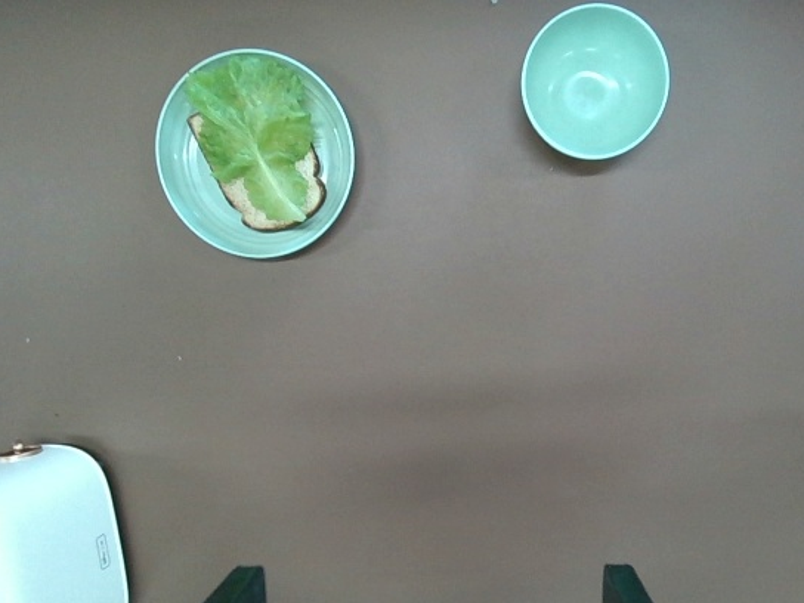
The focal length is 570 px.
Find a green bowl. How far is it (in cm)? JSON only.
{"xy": [596, 74], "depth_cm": 55.3}
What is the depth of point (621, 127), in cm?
55.4
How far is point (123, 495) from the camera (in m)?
0.654
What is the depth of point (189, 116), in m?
0.564
